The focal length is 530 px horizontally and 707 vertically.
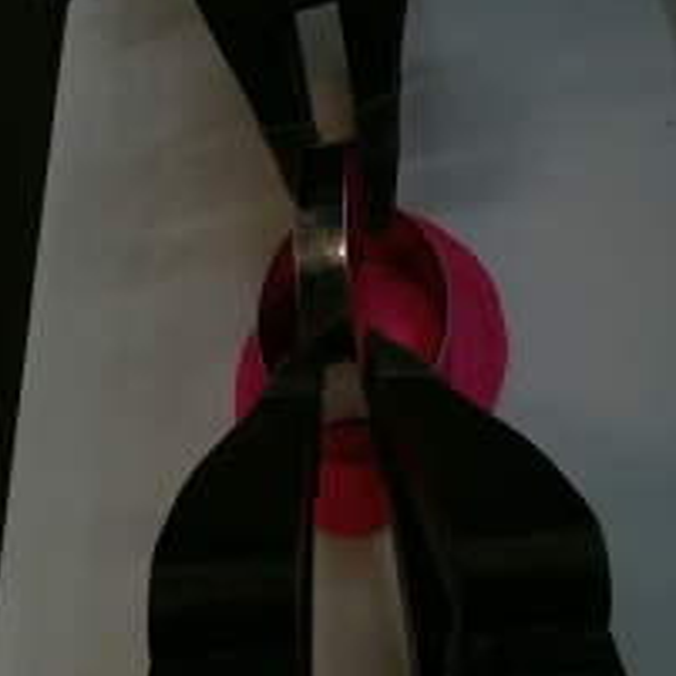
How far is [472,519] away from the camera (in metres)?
0.078

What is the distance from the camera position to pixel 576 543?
0.074 metres

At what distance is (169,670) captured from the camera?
6.9 centimetres

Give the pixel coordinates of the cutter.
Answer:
[334, 243]

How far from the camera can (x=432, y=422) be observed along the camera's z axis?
106 mm

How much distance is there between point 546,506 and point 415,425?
0.101 ft

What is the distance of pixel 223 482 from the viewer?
8.8 centimetres

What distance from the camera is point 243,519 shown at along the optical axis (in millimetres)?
79

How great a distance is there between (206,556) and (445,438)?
0.158 feet

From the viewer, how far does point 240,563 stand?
7.1cm

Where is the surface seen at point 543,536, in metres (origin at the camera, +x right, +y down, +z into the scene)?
(0.028, 0.021, 0.074)

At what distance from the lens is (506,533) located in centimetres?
7.5

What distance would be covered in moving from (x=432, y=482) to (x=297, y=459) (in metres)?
0.024

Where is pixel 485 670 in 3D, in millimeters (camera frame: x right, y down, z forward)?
(19, 33, 70)
